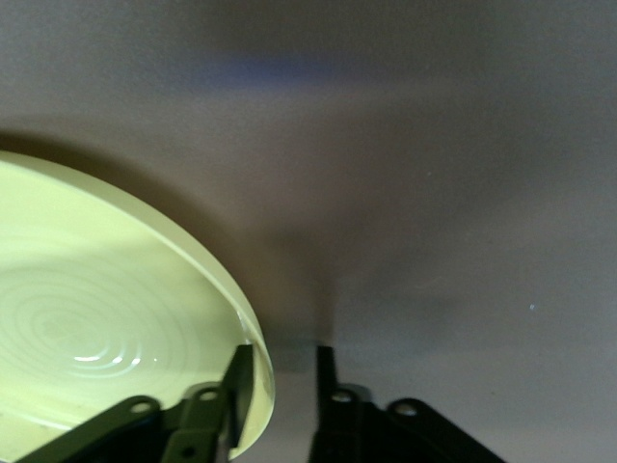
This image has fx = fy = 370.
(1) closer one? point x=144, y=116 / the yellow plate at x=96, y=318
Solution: point x=144, y=116
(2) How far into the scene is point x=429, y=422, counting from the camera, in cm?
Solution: 10.3
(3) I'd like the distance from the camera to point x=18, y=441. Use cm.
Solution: 19.7
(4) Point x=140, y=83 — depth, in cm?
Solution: 10.3
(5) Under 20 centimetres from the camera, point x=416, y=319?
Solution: yes
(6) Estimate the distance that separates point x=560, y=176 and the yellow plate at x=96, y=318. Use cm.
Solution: 17.4
